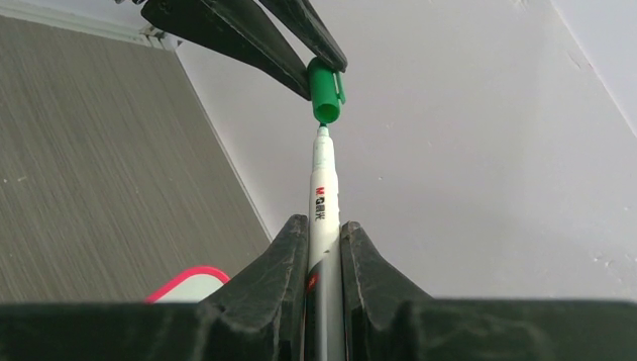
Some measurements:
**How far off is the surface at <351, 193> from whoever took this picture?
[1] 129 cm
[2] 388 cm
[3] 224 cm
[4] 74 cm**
[4] 74 cm

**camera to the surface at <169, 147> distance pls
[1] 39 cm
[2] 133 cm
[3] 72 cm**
[3] 72 cm

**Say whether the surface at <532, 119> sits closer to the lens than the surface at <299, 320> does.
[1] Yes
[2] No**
[2] No

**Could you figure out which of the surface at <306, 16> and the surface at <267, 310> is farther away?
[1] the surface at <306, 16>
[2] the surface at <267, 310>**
[1] the surface at <306, 16>

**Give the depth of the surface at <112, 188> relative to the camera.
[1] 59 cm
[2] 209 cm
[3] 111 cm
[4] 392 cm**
[1] 59 cm

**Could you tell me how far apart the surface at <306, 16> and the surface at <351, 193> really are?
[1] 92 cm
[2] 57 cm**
[2] 57 cm

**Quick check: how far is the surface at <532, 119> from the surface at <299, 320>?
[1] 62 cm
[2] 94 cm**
[1] 62 cm

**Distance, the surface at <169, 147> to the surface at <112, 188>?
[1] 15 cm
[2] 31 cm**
[1] 15 cm

